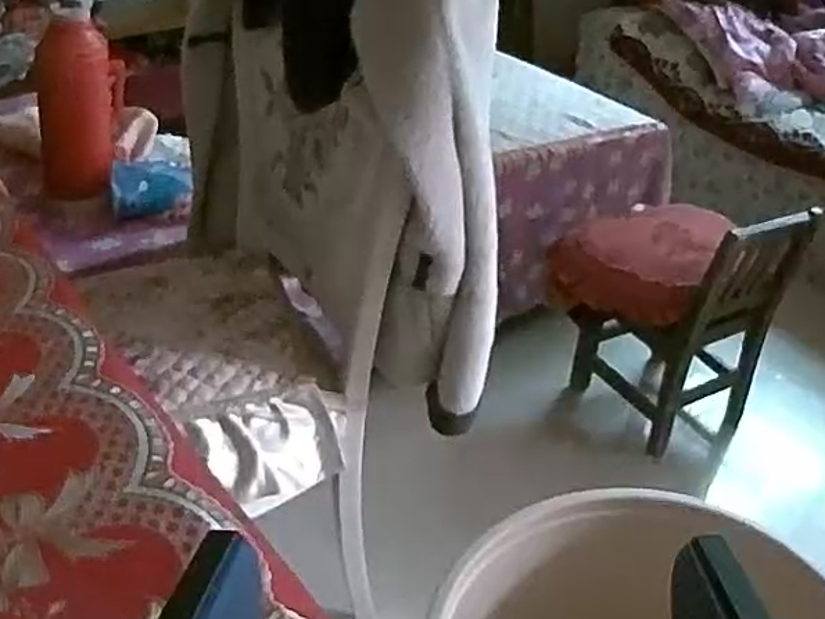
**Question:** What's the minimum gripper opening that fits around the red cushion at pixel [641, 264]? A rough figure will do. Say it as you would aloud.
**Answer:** two hundred seventy-nine millimetres

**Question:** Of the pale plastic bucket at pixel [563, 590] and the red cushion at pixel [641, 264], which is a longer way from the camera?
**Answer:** the red cushion

